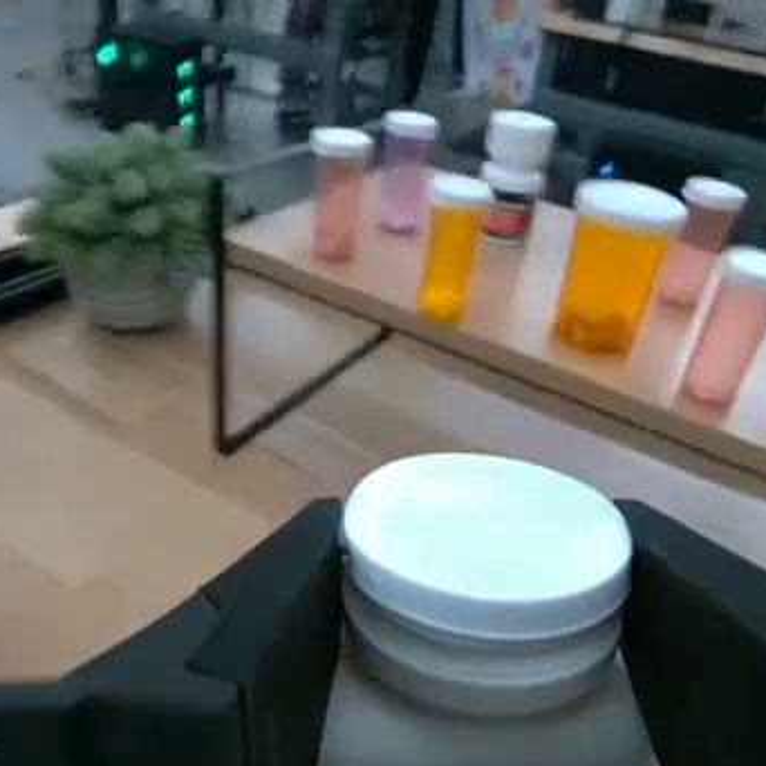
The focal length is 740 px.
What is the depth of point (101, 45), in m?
3.070
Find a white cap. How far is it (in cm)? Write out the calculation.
Position in the image: (619, 202)
Edges: (576, 195), (685, 217)
Size in the image = √((685 − 576)² + (217 − 195)²) = 111 px
True size ≈ 4.6 cm
Depth = focal length × true size ÷ size in the image = 740 × 4.6 ÷ 111 = 30.7 cm
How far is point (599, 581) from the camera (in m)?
0.086
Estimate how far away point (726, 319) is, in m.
0.293
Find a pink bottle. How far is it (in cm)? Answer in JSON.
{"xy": [758, 272], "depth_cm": 28.0}
